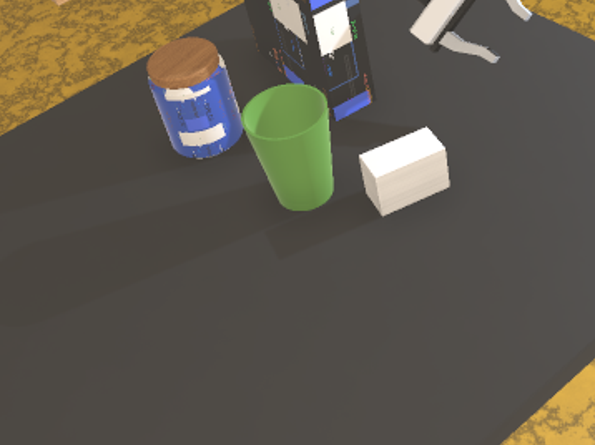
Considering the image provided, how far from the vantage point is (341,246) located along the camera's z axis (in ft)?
3.058

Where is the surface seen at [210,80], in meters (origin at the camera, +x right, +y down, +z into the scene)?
(-0.096, -0.156, 1.003)

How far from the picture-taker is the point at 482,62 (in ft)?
3.592

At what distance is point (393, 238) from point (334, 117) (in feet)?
0.673

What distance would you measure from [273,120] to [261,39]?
9.11 inches

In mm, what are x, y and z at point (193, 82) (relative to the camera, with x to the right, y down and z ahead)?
(-113, -153, 992)

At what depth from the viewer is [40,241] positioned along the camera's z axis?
1027 mm

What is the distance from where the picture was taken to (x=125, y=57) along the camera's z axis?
2.522 m

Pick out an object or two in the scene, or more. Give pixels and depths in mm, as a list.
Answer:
- block (404, 171): 919 mm
- cup (298, 155): 908 mm
- jar (195, 97): 1001 mm

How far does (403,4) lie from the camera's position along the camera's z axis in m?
1.216

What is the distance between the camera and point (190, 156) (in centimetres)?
106.7

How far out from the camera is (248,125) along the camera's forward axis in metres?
0.934

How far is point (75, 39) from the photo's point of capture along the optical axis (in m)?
2.638
